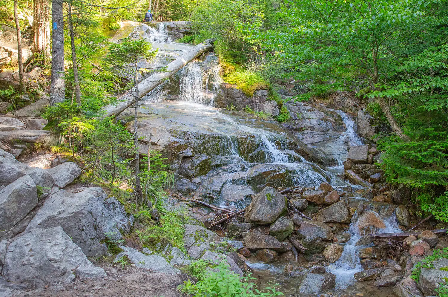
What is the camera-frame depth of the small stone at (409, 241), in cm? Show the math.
Edge pixels: (403, 245), (414, 235)
True span parallel to the image plane ≈ 33.8 cm
Span in pixels = sqrt((414 - 403)^2 + (245 - 235)^2) = 15 px
Focal length ≈ 250 px
Depth = focal length * true span / span in pixels = 250 * 33.8 / 15 = 563.3 cm
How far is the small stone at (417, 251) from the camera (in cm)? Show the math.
Edge pixels: (409, 250), (424, 250)
True span parallel to the image plane ≈ 33.6 cm
Span in pixels = 424 - 409 = 15 px
Depth = focal length * true span / span in pixels = 250 * 33.6 / 15 = 560.0 cm
